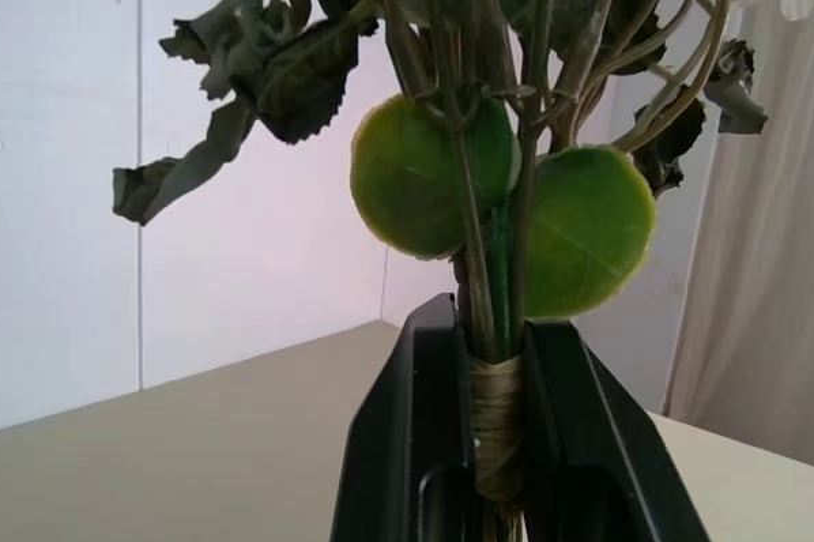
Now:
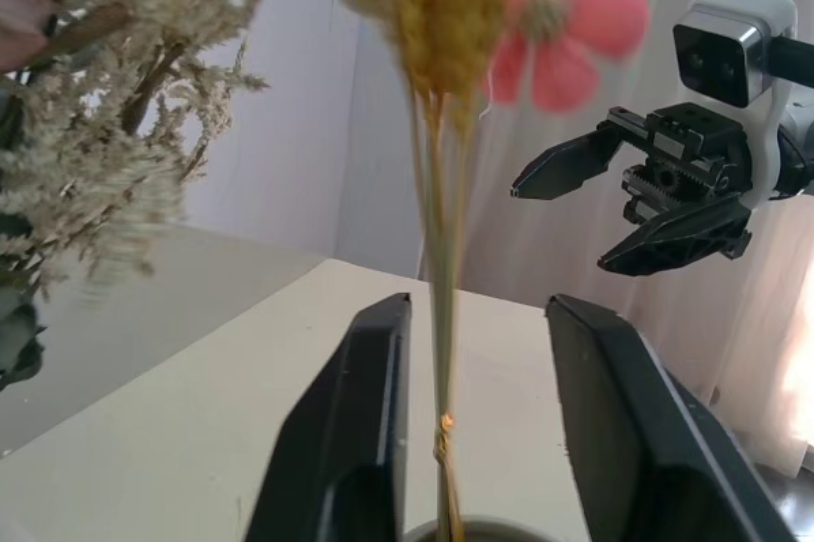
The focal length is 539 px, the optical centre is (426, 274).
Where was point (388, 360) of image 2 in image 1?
on the gripper
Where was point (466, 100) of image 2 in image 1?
moved
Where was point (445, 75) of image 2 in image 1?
moved
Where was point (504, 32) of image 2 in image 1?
moved
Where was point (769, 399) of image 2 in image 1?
out of view
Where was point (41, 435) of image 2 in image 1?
out of view
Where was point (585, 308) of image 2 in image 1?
on the gripper
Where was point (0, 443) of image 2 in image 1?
out of view
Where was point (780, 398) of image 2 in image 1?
out of view
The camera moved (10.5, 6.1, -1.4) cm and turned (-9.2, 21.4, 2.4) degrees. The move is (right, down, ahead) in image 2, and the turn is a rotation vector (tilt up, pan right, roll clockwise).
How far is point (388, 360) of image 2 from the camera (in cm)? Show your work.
Same point in image 1: it moves with the camera, so can't triangulate
Depth ≈ 7.1 cm
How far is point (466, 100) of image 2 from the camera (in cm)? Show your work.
Same point in image 1: it moved, so can't triangulate
Depth ≈ 9.2 cm
